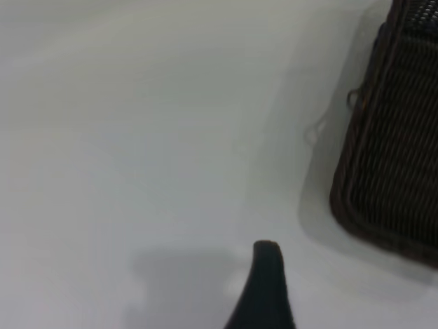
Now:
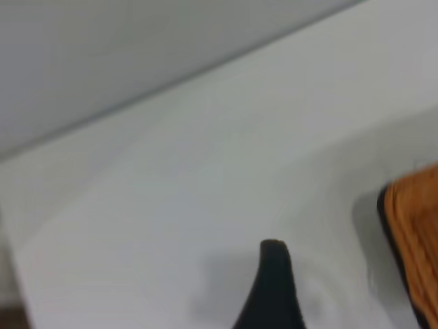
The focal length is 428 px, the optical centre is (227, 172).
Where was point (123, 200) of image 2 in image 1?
[82, 64]
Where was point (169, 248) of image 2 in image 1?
[124, 136]
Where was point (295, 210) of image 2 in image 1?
[288, 133]
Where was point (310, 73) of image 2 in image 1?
out of view
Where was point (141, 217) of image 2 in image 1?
[99, 89]
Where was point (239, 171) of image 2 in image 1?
[234, 71]
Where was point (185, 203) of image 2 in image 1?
[158, 88]
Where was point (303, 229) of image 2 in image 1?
[291, 157]
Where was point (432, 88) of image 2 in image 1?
out of view
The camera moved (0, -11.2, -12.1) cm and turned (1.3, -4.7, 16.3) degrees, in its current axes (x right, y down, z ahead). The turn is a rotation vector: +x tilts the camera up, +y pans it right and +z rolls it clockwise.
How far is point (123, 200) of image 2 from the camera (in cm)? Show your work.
Same point in image 1: (82, 64)
Lens distortion: small
With the camera's turn undone = (82, 64) rotated by (-1.3, 4.7, -16.3) degrees = (98, 116)
Shift in y = 116 - 200 = -84 px
Pixels from centre = 116 - 172 = -56 px
Depth = (focal length * move down - pixels from centre * move ahead) / shift = (428 * (-11.2) - (-56) * (-12.1)) / (-84) = (-4793.6 - 677.6) / (-84) = -5471.2 / (-84) = 65.1 cm
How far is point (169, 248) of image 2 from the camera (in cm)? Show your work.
Same point in image 1: (124, 136)
Lens distortion: small
With the camera's turn undone = (124, 136) rotated by (-1.3, 4.7, -16.3) degrees = (156, 171)
Shift in y = 171 - 248 = -77 px
Pixels from centre = 171 - 172 = -1 px
Depth = (focal length * move down - pixels from centre * move ahead) / shift = (428 * (-11.2) - (-1) * (-12.1)) / (-77) = (-4793.6 - 12.1) / (-77) = -4805.7 / (-77) = 62.4 cm
